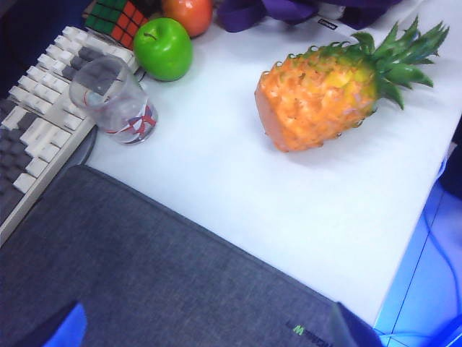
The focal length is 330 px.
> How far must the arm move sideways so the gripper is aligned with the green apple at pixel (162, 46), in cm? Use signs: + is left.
+9
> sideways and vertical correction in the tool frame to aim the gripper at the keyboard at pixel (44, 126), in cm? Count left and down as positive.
+25, +8
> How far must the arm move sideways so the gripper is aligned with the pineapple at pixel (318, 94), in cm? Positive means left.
-8
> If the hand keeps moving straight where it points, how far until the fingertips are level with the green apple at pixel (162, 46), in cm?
40
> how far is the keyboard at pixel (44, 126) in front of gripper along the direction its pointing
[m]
0.35
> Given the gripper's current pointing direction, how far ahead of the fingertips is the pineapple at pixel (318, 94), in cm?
25
